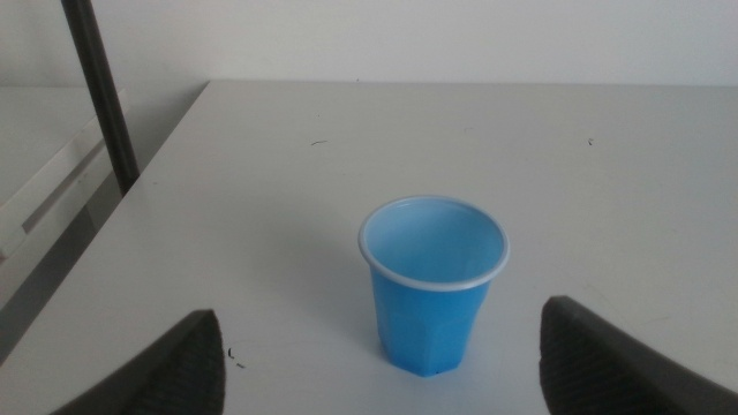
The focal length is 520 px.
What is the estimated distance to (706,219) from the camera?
1.334 feet

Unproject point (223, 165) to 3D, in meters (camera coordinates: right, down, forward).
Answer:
(-0.134, -0.039, 0.482)

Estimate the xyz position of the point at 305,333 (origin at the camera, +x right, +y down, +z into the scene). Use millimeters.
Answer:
(-38, 76, 313)

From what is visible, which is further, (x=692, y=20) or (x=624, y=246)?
(x=692, y=20)

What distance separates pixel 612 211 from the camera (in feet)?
1.368

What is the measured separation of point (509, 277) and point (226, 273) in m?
0.192

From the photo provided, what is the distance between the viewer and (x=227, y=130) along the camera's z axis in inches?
21.25

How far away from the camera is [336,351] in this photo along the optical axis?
30.1 centimetres

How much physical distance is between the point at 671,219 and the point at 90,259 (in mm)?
433

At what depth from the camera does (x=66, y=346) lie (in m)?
0.305

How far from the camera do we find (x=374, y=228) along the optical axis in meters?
0.281

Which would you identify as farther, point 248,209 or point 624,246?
point 248,209

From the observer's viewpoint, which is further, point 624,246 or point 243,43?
point 243,43

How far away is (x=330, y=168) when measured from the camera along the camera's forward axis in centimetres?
47.5

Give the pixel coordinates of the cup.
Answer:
(434, 283)

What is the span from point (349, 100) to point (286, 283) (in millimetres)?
308

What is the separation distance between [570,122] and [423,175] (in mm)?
195

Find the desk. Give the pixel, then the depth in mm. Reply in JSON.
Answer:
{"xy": [600, 173], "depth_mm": 464}

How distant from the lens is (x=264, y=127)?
54.6 cm
